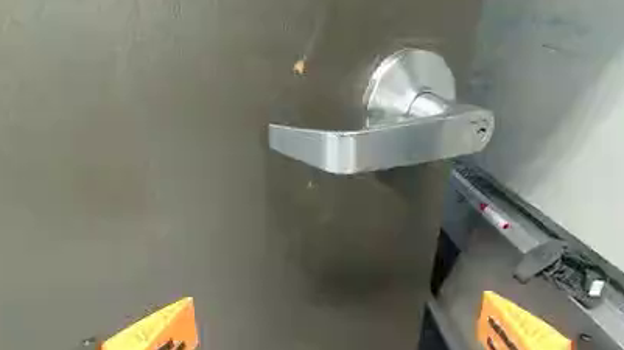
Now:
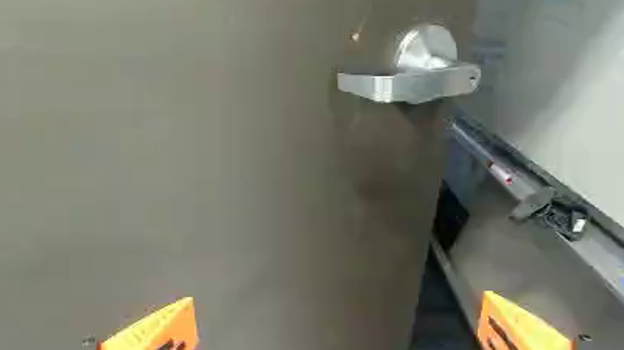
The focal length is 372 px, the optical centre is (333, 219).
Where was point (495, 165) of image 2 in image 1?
[489, 208]
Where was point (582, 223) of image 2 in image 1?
[600, 285]
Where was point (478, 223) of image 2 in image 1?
[470, 267]
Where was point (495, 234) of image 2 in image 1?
[492, 281]
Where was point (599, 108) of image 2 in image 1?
[613, 149]
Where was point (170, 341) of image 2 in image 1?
on the gripper
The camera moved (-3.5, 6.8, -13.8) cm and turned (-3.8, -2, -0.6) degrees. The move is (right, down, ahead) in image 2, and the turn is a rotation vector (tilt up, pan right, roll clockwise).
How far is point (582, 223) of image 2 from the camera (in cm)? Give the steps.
Same point in image 1: (600, 285)
Lens distortion: small
With the camera's turn undone = (600, 285) rotated by (3.8, 2, 0.6) degrees = (617, 264)
Disparity in y = 264 - 223 = 41 px
Pixels from centre = 264 - 219 = 45 px
Depth = (focal length * move down - pixels from centre * move ahead) / disparity = (372 * 6.8 - 45 * (-13.8)) / 41 = (2529.6 - (-621)) / 41 = 3150.6 / 41 = 76.8 cm
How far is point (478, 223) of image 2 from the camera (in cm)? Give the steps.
Same point in image 1: (470, 267)
Lens distortion: small
With the camera's turn undone = (470, 267) rotated by (3.8, 2, 0.6) degrees = (484, 244)
Disparity in y = 244 - 223 = 21 px
Pixels from centre = 244 - 219 = 25 px
Depth = (focal length * move down - pixels from centre * move ahead) / disparity = (372 * 6.8 - 25 * (-13.8)) / 21 = (2529.6 - (-345)) / 21 = 2874.6 / 21 = 136.9 cm
